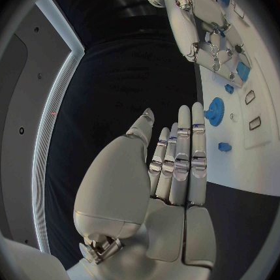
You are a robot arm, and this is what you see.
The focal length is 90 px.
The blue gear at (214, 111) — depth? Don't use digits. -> one hundred seventy-two millimetres
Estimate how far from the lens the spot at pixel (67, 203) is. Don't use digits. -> six hundred ninety-nine millimetres
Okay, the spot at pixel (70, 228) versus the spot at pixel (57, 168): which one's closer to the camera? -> the spot at pixel (70, 228)
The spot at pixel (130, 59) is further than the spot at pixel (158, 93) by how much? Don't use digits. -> one hundred thirty-two millimetres
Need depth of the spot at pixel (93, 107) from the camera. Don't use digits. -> eight hundred nine millimetres
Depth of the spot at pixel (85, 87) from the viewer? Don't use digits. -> nine hundred eleven millimetres
